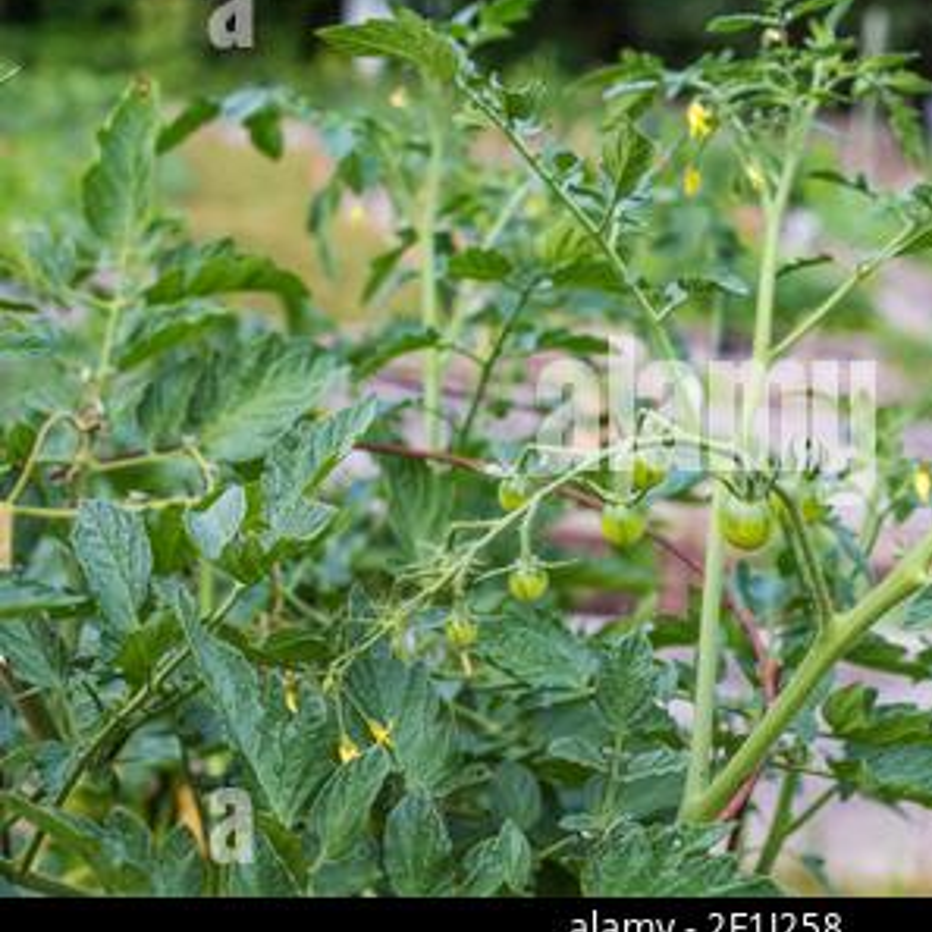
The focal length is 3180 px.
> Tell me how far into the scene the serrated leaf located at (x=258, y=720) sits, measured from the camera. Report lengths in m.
about 1.23 m
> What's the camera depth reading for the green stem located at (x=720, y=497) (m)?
about 1.37 m
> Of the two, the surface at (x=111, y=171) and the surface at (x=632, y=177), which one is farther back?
the surface at (x=111, y=171)
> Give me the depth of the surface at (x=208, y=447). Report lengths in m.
about 1.59 m
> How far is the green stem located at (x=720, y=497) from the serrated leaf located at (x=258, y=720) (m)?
about 0.24 m
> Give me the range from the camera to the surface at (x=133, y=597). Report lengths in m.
about 1.30 m
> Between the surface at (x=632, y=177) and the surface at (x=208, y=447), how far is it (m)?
about 0.33 m
